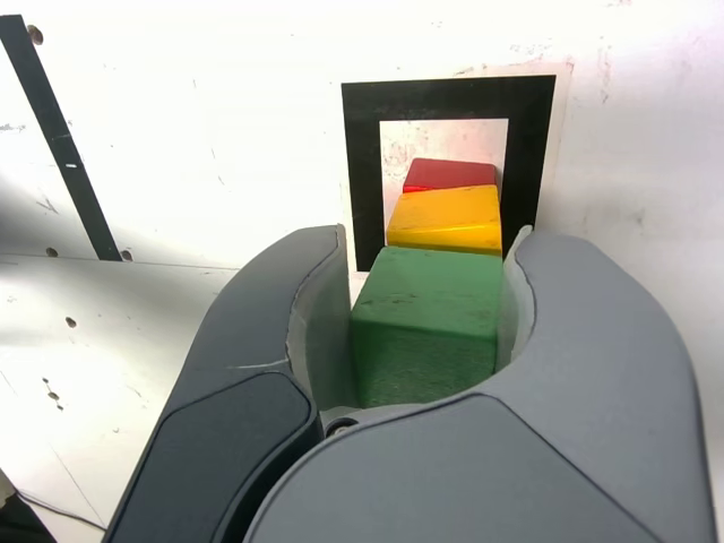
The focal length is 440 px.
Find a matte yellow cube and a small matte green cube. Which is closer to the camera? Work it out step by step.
Matte yellow cube: at (448, 220), depth: about 16.2 cm
Small matte green cube: at (425, 308), depth: about 12.3 cm
Compare the depths: 12.3 < 16.2
Answer: small matte green cube
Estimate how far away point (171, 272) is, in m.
0.302
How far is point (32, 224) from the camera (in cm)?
30.8
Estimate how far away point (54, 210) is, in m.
0.298
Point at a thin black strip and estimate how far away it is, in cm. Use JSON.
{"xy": [76, 178], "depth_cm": 27.9}
